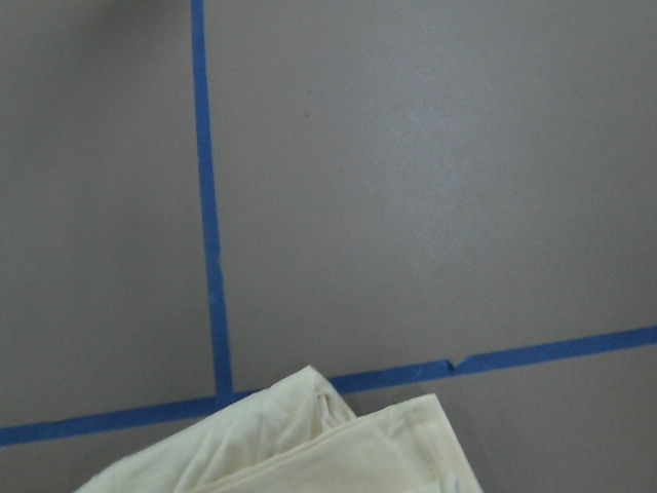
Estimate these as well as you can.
The spot at pixel column 327, row 75 vs the spot at pixel column 536, row 251: is the first one farther from the camera? Yes or no? yes
The spot at pixel column 88, row 40 vs the spot at pixel column 207, row 235: is the first one farther from the camera? Yes or no? yes
The spot at pixel column 197, row 266 vs the spot at pixel column 357, row 80: is the first one farther from the camera? Yes or no? no
Judging from the image, how far is the spot at pixel column 357, row 80 from the spot at pixel column 536, row 251? 0.172 m
So how far away from us is the spot at pixel column 240, row 207 in this picture? 0.314 m
In the actual world, the spot at pixel column 88, row 40 is how far from the spot at pixel column 240, row 207? 0.203 m
Estimate the true distance between the spot at pixel column 207, row 235 and the spot at pixel column 327, row 75. 0.148 m
